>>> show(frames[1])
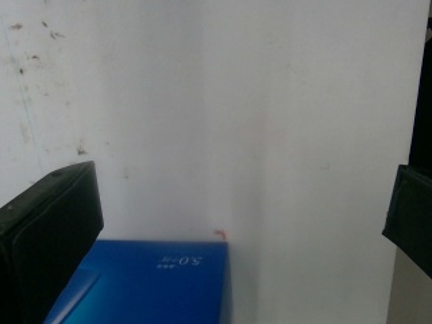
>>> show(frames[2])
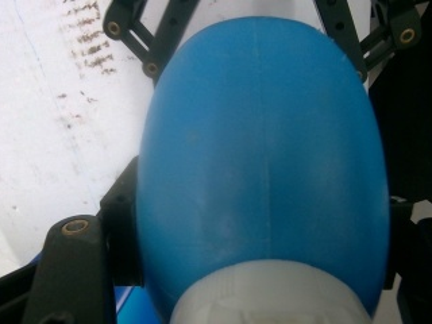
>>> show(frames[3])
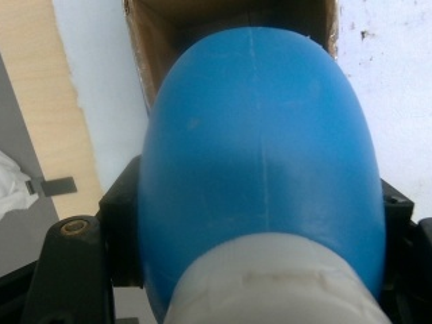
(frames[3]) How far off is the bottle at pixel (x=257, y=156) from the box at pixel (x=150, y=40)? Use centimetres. 12.5 cm
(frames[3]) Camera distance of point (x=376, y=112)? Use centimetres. 30.7 cm
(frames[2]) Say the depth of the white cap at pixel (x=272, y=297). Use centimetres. 5.0 cm
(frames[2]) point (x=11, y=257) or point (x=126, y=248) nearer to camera Point (x=126, y=248)
